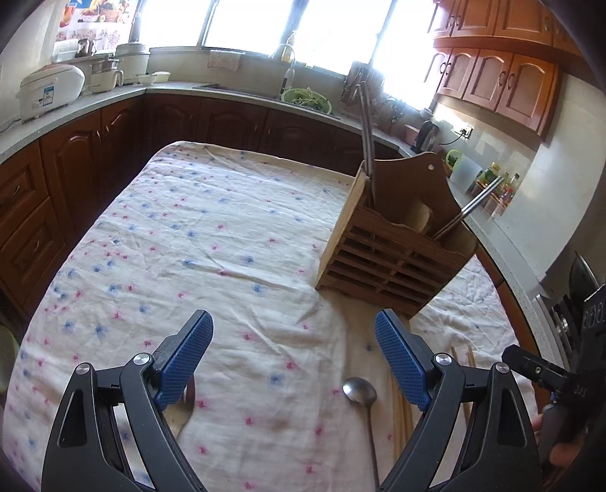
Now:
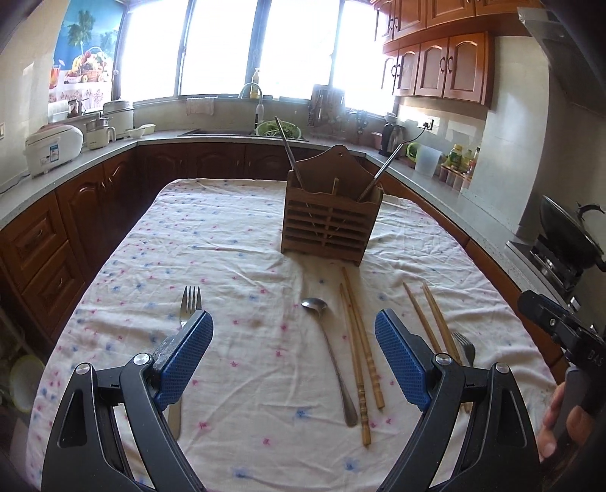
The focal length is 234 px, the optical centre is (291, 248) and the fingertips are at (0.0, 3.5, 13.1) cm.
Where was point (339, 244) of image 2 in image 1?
[400, 294]
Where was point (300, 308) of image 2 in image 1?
[341, 397]
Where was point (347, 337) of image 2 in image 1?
[392, 436]
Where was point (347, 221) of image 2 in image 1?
[423, 272]
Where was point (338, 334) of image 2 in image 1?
[383, 432]
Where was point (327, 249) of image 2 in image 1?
[380, 296]
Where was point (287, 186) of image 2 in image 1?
[358, 200]
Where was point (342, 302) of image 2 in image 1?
[391, 384]
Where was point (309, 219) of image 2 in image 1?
[372, 257]
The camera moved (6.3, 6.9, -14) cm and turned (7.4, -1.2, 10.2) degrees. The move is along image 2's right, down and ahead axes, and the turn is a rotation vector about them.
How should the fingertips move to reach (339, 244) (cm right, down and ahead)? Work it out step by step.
Match in image 1: (400, 294)
Lens distortion: too large to triangulate
Depth ≈ 38.0 cm
Right of the camera ≈ 8.0 cm
Down from the camera ≈ -0.7 cm
Offset = (right, down, depth) - fingertips = (8.0, -0.7, 38.0) - (0.0, 3.5, 13.1) = (8.0, -4.2, 24.9) cm
Between the fingers? no
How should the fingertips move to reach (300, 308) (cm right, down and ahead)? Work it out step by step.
Match in image 1: (341, 397)
Lens distortion: too large to triangulate
Depth ≈ 30.0 cm
Right of the camera ≈ 1.1 cm
Down from the camera ≈ 7.9 cm
Offset = (right, down, depth) - fingertips = (1.1, 7.9, 30.0) - (0.0, 3.5, 13.1) = (1.1, 4.4, 16.9) cm
Between the fingers? no
